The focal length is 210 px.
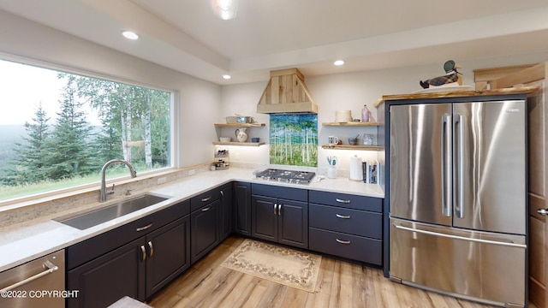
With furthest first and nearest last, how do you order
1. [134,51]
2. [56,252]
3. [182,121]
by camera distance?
[182,121] → [134,51] → [56,252]

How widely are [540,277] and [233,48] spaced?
366cm

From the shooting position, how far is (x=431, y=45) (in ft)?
6.86

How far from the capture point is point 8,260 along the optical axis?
3.66 ft

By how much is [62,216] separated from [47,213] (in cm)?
13

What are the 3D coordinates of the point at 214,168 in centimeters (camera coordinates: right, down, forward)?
(-100, 24, 359)

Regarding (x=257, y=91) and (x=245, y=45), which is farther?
(x=257, y=91)

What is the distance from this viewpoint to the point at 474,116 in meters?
1.86

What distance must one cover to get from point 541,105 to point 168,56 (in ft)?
11.5

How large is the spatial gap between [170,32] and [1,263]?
2.06 meters

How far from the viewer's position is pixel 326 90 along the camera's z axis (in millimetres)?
3133

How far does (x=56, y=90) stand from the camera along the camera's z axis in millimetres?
1895

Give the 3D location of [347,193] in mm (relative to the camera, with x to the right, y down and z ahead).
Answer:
(820, 446, 2398)

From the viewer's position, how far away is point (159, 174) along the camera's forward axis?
9.00ft

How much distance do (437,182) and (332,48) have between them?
177 centimetres

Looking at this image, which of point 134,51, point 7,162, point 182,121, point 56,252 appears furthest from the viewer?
point 182,121

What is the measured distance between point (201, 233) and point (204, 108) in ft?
6.57

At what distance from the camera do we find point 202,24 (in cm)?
206

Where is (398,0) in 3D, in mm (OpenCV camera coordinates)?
(981, -1211, 1688)

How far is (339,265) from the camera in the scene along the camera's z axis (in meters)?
2.47

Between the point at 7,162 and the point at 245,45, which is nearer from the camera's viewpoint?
the point at 7,162

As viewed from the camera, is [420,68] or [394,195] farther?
[420,68]

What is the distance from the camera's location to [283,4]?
1758 millimetres
